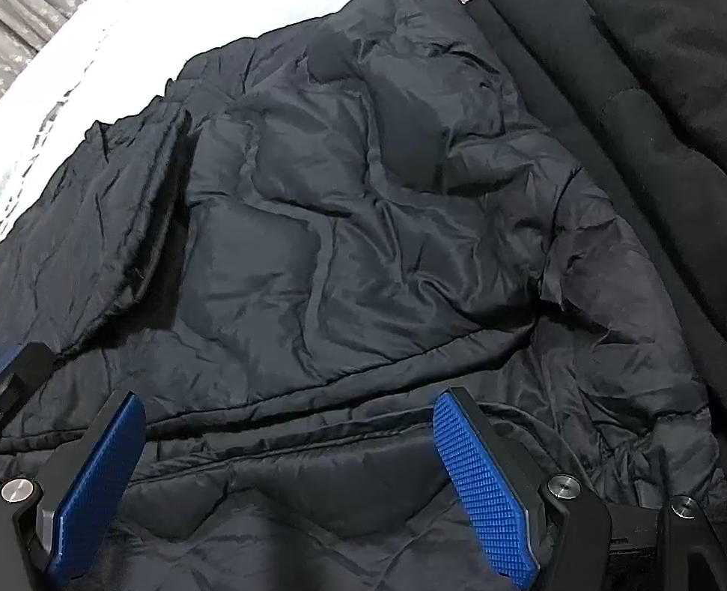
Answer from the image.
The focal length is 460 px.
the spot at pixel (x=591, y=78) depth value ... 13.1 centimetres
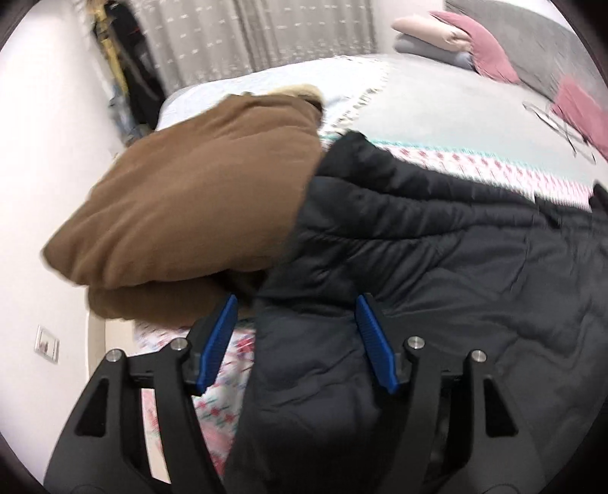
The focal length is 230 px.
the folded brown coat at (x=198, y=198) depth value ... 13.9 centimetres
